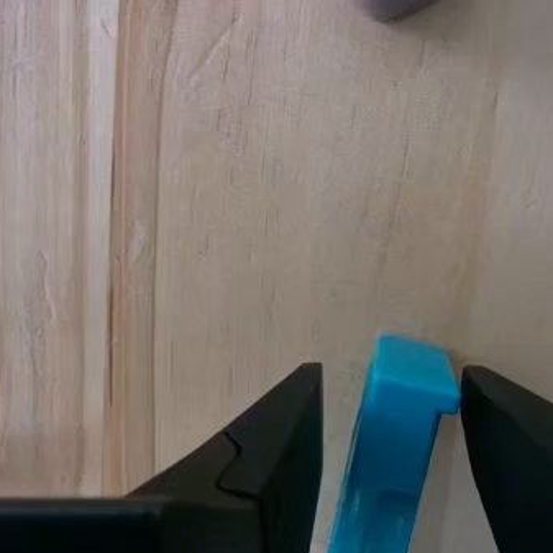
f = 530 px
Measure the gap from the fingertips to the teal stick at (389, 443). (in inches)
0.8 in
